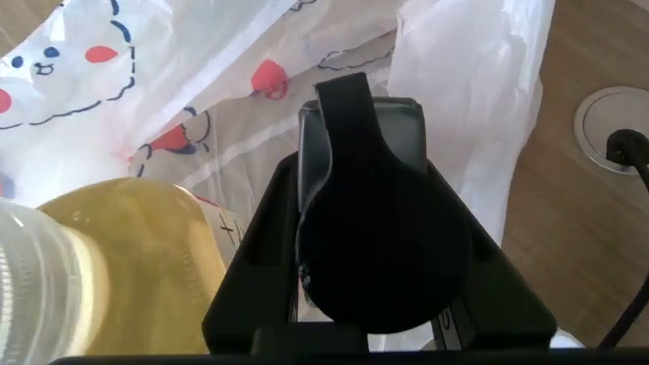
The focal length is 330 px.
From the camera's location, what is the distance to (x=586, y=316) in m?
0.18

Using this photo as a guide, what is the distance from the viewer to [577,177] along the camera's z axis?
0.664 ft

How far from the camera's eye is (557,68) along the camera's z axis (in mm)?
226

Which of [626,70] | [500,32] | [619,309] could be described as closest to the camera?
[500,32]

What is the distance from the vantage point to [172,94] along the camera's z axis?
0.521 ft

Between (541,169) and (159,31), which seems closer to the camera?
(159,31)

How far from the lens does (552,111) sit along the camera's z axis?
0.715 feet

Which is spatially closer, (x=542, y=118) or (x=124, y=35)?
(x=124, y=35)

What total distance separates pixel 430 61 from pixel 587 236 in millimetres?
138

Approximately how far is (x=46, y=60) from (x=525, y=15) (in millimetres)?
180

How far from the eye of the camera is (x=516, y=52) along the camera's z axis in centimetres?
12.4

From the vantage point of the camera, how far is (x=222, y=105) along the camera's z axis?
0.23 metres

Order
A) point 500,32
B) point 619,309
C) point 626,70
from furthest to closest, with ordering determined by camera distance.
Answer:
point 626,70, point 619,309, point 500,32

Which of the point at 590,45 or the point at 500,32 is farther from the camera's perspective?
the point at 590,45

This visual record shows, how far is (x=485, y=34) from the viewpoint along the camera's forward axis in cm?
13.4

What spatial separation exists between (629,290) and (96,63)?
0.28 meters

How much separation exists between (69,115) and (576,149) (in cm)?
27.7

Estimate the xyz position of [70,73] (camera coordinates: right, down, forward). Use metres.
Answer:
(-0.101, -0.042, 0.131)

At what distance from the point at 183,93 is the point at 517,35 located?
0.15m

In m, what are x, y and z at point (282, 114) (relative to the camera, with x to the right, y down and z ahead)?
(-0.028, -0.045, 0.226)

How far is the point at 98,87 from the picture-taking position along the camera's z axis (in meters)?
0.14

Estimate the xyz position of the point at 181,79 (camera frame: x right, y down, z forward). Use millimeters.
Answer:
(-66, -47, 154)

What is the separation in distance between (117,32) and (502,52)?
0.487 feet
